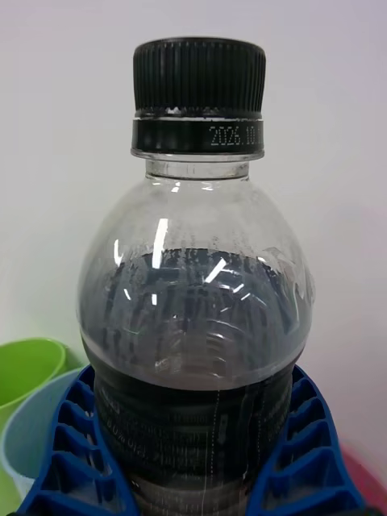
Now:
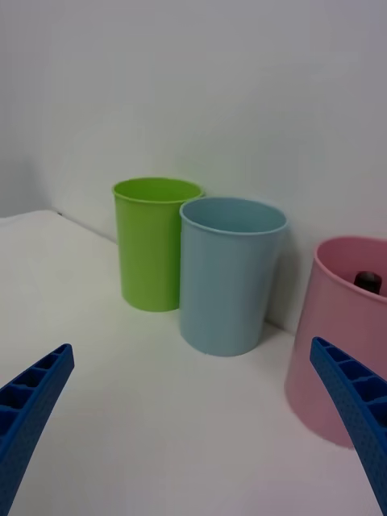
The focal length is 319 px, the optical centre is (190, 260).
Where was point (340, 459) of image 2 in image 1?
out of view
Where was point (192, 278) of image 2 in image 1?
out of view
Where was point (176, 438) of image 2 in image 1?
out of view
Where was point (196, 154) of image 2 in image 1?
[50, 310]
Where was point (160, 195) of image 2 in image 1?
[23, 362]
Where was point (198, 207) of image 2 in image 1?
[49, 396]
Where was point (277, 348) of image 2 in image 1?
out of view
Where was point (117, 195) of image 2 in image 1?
out of view
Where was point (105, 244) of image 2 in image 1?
out of view
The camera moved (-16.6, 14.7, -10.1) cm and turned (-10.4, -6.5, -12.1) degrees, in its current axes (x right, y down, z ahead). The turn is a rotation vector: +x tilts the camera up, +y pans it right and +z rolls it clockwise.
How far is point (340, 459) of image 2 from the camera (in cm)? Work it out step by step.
Match in image 1: out of view, so can't triangulate
Depth ≈ 37.5 cm
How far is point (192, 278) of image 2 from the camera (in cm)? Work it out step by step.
Match in image 1: out of view, so can't triangulate
Depth ≈ 47.5 cm
